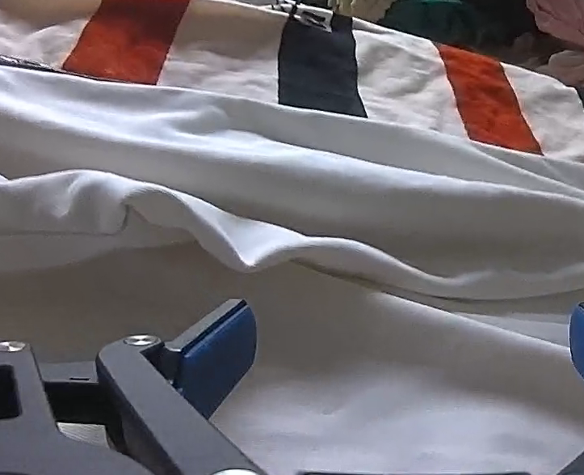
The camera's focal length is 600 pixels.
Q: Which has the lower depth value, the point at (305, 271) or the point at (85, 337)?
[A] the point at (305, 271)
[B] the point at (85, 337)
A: B
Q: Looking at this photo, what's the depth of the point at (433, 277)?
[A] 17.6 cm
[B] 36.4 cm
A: B
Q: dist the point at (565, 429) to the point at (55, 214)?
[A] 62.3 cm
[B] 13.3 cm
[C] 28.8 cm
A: C
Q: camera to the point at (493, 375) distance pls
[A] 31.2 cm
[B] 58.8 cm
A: A
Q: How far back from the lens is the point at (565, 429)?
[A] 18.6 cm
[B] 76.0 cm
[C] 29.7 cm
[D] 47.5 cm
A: C
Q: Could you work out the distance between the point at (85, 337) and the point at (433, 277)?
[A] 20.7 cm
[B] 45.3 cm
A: A
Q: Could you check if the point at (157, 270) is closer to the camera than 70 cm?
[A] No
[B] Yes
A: B
